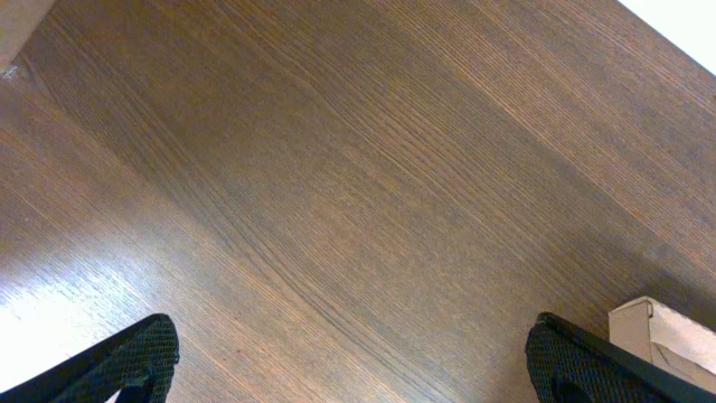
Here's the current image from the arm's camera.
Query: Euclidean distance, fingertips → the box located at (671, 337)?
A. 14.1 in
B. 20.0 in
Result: A
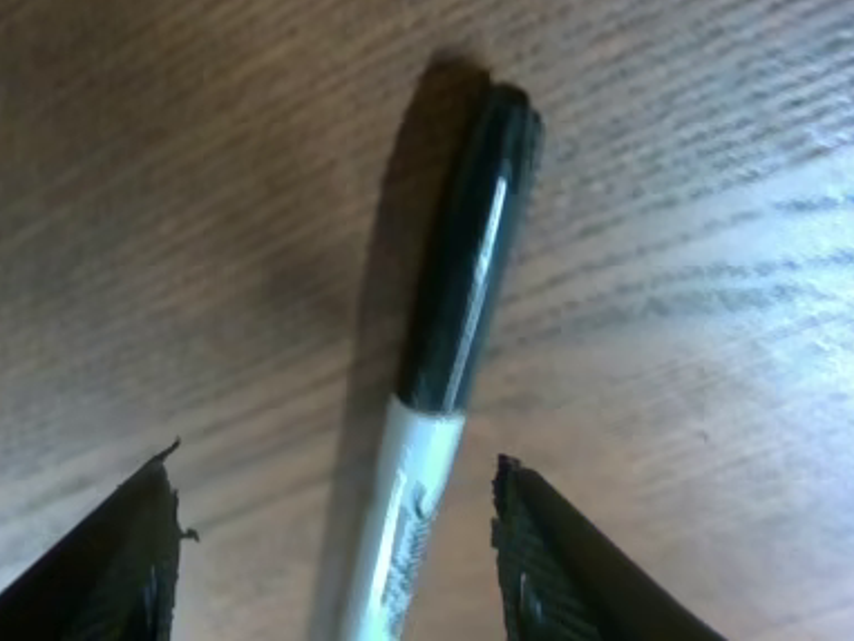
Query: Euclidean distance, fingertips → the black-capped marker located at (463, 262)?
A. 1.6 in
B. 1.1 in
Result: A
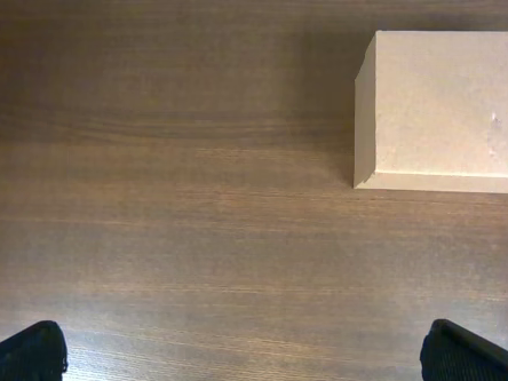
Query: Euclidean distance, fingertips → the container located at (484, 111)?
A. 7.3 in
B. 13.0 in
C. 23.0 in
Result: B
